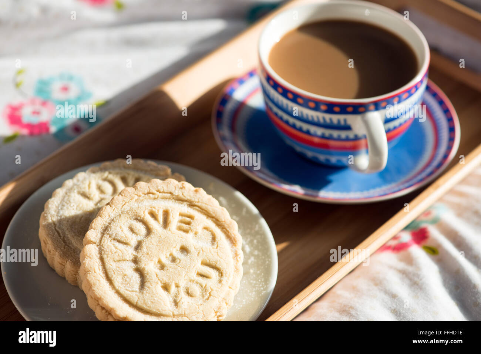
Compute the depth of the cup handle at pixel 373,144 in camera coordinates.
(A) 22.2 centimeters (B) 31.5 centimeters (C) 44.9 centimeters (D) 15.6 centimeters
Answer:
C
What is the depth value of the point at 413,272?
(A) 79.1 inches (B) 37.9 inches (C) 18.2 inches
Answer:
C
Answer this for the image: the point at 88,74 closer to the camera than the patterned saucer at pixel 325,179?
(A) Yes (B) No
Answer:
B
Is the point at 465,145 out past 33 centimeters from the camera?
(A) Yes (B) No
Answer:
A
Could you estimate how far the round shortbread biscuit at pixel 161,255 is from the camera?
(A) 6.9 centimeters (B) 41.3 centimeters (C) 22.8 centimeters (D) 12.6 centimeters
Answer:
B
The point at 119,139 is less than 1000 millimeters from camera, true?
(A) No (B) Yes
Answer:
B
